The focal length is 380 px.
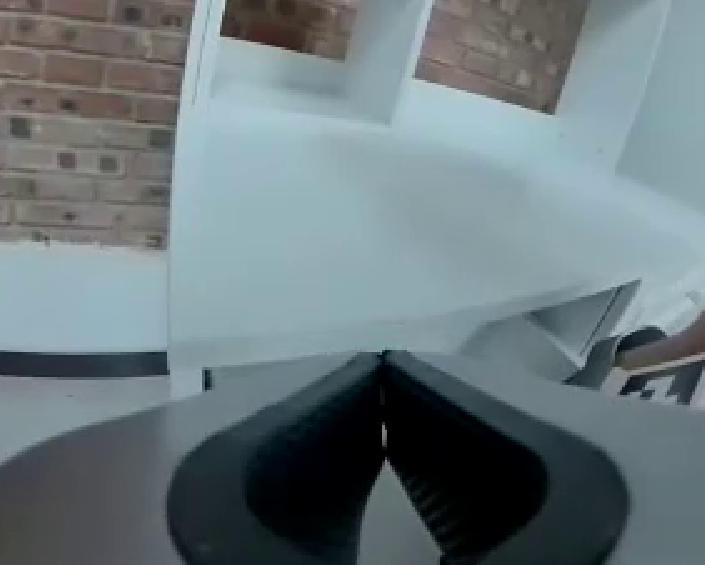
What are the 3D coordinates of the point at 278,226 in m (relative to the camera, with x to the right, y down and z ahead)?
(-0.044, -0.032, 0.223)

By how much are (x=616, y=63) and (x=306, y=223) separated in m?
0.99

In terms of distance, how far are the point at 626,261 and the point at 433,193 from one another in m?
0.19

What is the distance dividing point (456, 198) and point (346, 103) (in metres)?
0.34

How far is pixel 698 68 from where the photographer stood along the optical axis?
0.57 meters

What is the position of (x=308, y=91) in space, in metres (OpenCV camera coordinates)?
(-0.080, -0.326, 0.589)

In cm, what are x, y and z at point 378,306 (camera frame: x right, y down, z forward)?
(1.2, 1.2, 18.4)

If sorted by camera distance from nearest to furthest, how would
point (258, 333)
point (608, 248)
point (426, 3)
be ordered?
point (258, 333) → point (608, 248) → point (426, 3)

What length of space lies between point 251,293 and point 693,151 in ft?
3.25

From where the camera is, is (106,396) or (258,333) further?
(106,396)

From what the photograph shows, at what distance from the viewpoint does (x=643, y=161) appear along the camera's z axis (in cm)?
74.8

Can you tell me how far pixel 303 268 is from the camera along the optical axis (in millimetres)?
195

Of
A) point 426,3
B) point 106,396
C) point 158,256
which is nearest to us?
point 426,3

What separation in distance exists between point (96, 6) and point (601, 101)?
1.16m

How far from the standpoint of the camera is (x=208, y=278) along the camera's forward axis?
170 mm

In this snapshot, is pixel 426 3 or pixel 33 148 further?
pixel 33 148

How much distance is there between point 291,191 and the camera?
26.4cm

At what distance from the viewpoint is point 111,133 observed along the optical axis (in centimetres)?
60.3

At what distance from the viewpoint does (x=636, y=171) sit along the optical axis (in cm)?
77.1

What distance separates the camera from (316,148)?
0.36 meters

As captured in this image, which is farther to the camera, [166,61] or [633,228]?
[166,61]

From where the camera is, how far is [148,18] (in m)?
0.50

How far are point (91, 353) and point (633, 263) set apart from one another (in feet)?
3.60
